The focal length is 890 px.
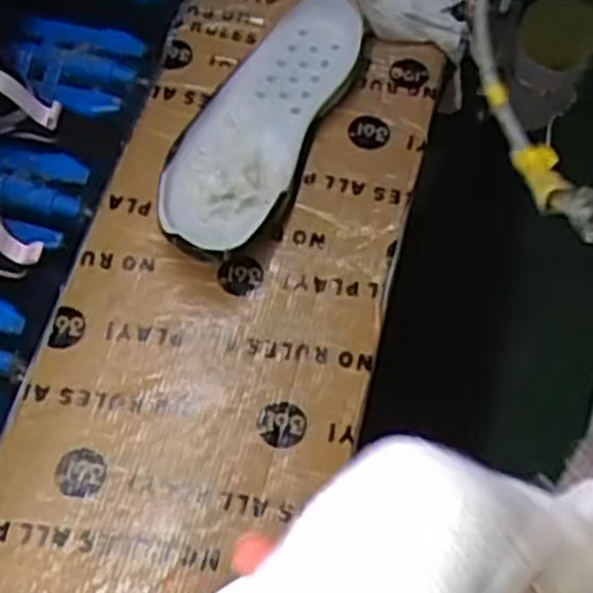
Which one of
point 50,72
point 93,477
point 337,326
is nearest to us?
point 93,477

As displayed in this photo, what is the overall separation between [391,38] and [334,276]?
0.731ft

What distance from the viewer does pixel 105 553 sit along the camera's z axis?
58.0 centimetres

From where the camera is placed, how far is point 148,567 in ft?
1.90

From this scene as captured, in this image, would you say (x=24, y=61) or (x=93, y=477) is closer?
(x=93, y=477)

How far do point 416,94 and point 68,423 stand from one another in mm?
386

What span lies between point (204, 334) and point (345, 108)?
22.8 cm

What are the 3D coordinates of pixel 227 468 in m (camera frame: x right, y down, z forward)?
(-0.047, 0.117, 0.613)

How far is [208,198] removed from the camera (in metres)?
0.66

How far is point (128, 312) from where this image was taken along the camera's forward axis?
64.9cm

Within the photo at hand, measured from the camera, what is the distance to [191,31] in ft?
2.47

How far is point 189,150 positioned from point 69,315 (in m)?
0.16

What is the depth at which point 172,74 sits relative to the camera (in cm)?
73.8

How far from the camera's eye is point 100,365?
630 mm

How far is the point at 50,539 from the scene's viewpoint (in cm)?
58.0

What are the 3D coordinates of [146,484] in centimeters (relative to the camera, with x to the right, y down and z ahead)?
(-10.1, 12.5, 60.1)

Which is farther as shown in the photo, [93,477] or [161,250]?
[161,250]

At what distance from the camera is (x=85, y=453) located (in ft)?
1.98

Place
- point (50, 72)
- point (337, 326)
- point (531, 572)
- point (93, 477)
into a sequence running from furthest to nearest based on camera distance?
point (50, 72)
point (337, 326)
point (93, 477)
point (531, 572)

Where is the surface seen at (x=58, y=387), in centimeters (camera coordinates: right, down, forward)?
(-16.6, 6.3, 62.1)

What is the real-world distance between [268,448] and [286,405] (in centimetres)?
3.3

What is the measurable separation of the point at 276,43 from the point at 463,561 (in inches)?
23.66
